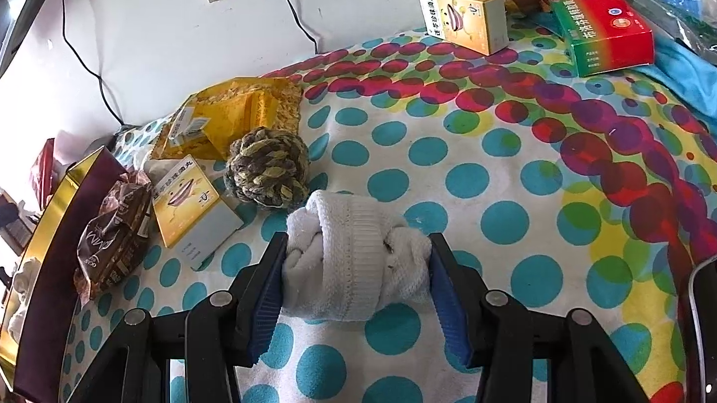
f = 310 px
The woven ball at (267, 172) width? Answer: 5.0 centimetres
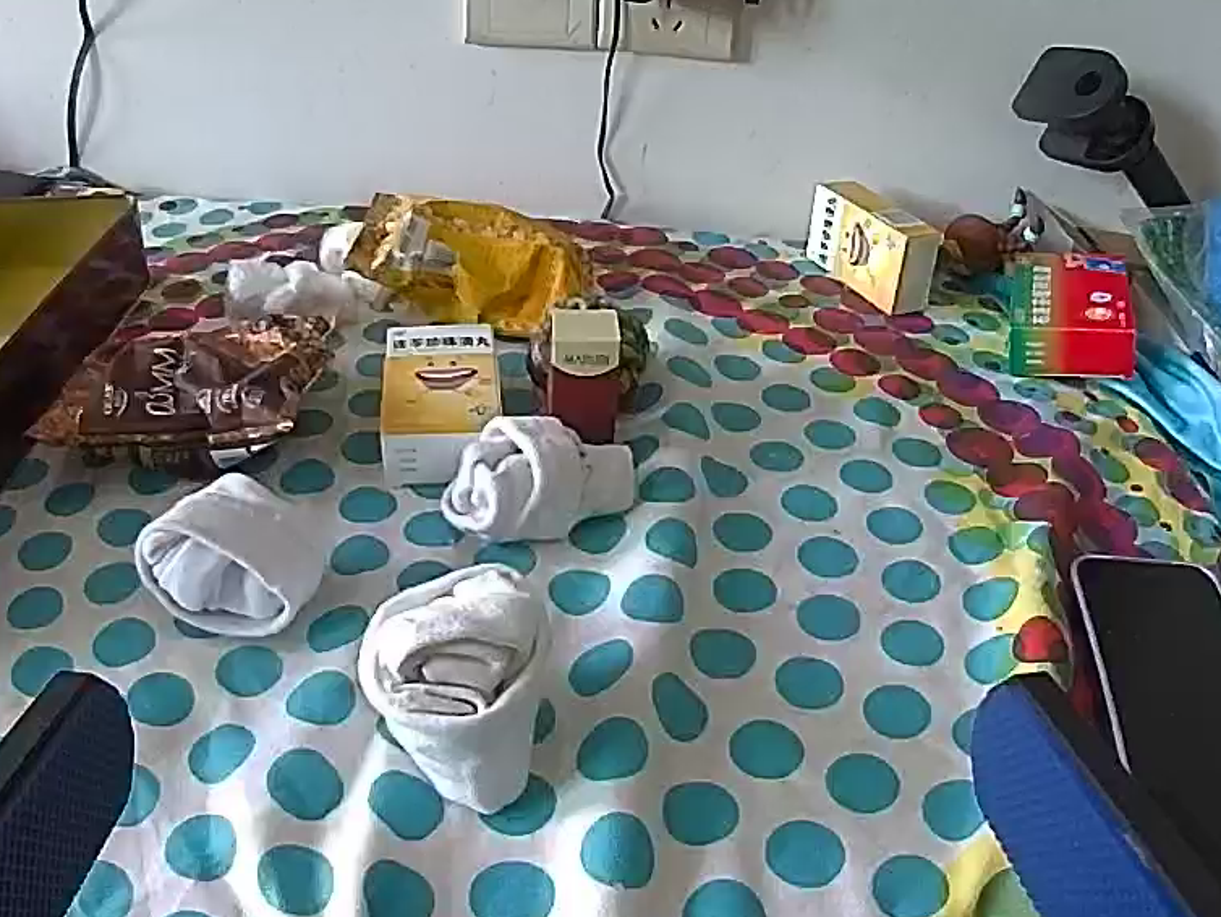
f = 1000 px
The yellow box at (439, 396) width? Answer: 5.2 centimetres
